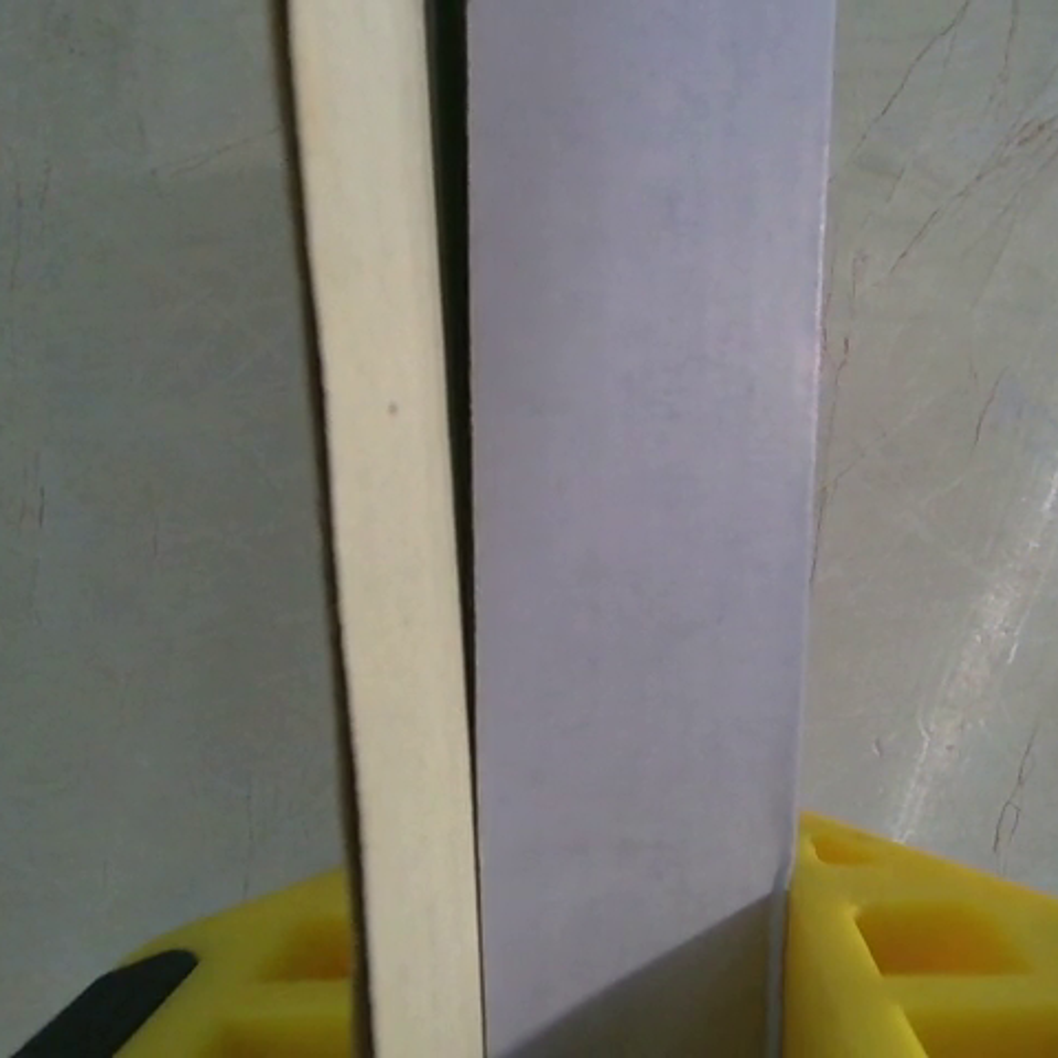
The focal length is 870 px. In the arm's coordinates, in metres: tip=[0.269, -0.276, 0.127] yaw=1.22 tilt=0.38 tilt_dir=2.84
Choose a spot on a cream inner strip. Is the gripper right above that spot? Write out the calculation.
Cream inner strip: pixel (389, 554)
Going straight down, the gripper lands at: (636, 859)
Gap right in the picture ≈ -0.013 m
Gap up in the picture ≈ 0.037 m
Picture right, in the arm's axes = (cos(yaw), sin(yaw)) = (cos(1.22), sin(1.22)) = (0.344, 0.939)
Picture up, in the arm's axes = (-sin(yaw), cos(yaw)) = (-0.939, 0.344)
Move = gap right × picture right + gap up × picture up = -0.013 × (0.344, 0.939) + 0.037 × (-0.939, 0.344) = (-0.039, 0.001) m
Goal = tip + move = (0.269, -0.276) + (-0.039, 0.001) = (0.230, -0.275) m
Distance to move = √((-0.039)² + 0.001²) = 0.039 m
Lined up (within 0.02 m)? 0.039 ≥ 0.02, so no
